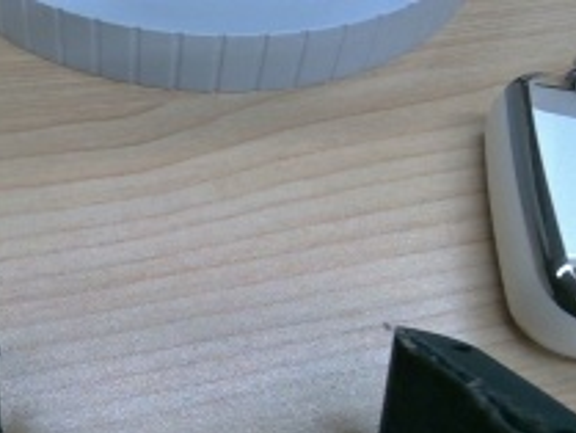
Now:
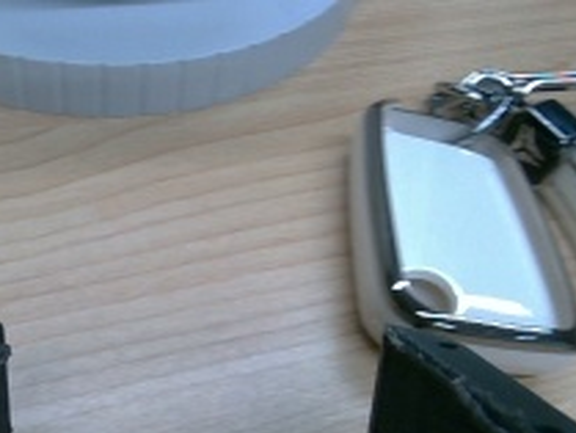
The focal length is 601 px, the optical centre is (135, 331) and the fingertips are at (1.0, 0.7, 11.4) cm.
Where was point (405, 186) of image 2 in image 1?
[558, 168]
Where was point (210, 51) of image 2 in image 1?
[337, 21]
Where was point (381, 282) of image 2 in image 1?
[539, 269]
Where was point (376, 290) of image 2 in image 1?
[532, 278]
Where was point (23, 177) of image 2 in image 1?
[137, 154]
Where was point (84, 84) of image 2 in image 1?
[201, 56]
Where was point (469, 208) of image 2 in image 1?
out of view
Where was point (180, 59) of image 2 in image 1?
[305, 30]
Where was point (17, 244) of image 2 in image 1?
[136, 222]
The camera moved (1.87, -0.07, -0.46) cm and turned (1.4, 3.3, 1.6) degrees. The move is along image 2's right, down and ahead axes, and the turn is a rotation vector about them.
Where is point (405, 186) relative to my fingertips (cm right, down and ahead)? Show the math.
In image 1: (558, 168)
Lens distortion: small
Corrected for the turn = (558, 168) rotated by (-1.4, -3.3, -1.6) degrees = (502, 179)
Parallax in x = 502 - 405 = 97 px
Pixels from centre = 502 - 135 = 367 px
Depth = (focal length × move right - pixels from centre × move ahead) / parallax = (601 × 1.87 - 367 × (-0.46)) / 97 = (1123.87 - (-168.82)) / 97 = 1292.69 / 97 = 13.3 cm
Right of the camera = (x - centre x) × depth / focal length = (405 - 135) × 13.3 / 601 = 6.0 cm
Down from the camera = (y - centre y) × depth / focal length = (186 - 331) × 13.3 / 601 = -3.2 cm
Offset = (right, down, depth) - fingertips = (6.0, -3.2, 13.3) - (1.0, 0.7, 11.4) = (5.0, -3.9, 1.9) cm
Between the fingers? no
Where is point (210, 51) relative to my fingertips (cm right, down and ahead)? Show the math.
In image 1: (337, 21)
Lens distortion: small
Corrected for the turn = (337, 21) rotated by (-1.4, -3.3, -1.6) degrees = (289, 40)
Parallax in x = 289 - 210 = 79 px
Pixels from centre = 289 - 135 = 154 px
Depth = (focal length × move right - pixels from centre × move ahead) / parallax = (601 × 1.87 - 154 × (-0.46)) / 79 = (1123.87 - (-70.84)) / 79 = 1194.71 / 79 = 15.1 cm
Right of the camera = (x - centre x) × depth / focal length = (210 - 135) × 15.1 / 601 = 1.9 cm
Down from the camera = (y - centre y) × depth / focal length = (51 - 331) × 15.1 / 601 = -7.0 cm
Offset = (right, down, depth) - fingertips = (1.9, -7.0, 15.1) - (1.0, 0.7, 11.4) = (0.9, -7.7, 3.7) cm
Between the fingers? no
